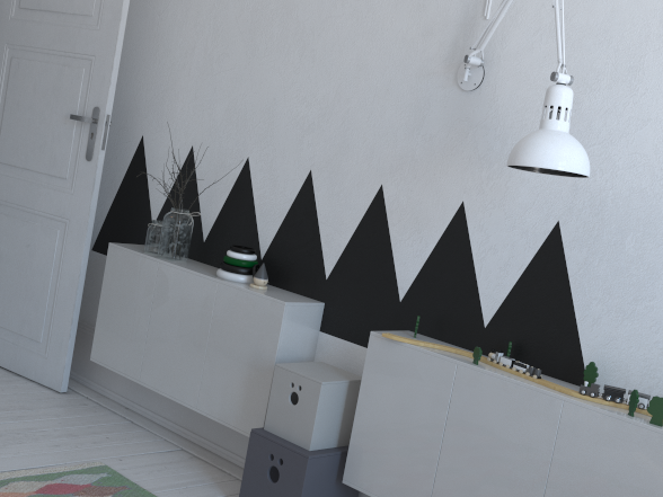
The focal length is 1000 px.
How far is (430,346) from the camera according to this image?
2.77m

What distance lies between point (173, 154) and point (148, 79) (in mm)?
378

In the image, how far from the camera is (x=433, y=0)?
3.00m

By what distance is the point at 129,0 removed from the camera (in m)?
3.77

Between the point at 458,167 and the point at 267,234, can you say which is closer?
the point at 458,167

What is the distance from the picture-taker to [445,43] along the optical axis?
2.95 m

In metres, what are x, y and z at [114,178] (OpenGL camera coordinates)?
(-0.88, 0.28, -4.06)

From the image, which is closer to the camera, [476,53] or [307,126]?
[476,53]

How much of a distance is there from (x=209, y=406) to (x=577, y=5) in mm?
1717

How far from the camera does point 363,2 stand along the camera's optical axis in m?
3.19

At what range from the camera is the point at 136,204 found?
155 inches

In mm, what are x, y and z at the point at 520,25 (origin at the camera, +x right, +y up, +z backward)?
(528, 623, -2781)

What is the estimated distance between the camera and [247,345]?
10.5ft

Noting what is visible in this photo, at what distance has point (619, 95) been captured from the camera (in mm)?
2564

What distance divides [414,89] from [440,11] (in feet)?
0.79

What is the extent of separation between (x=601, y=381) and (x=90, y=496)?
148cm

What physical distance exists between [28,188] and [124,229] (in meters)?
0.43

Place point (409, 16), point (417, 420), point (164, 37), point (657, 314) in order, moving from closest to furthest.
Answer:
point (657, 314) < point (417, 420) < point (409, 16) < point (164, 37)

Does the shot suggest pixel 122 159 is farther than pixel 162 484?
Yes

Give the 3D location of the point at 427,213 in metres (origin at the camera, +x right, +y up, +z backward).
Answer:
(0.29, 0.10, -2.97)

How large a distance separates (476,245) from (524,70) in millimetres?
506

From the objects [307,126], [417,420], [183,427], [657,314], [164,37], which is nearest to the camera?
[657,314]

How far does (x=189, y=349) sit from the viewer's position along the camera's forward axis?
340 centimetres
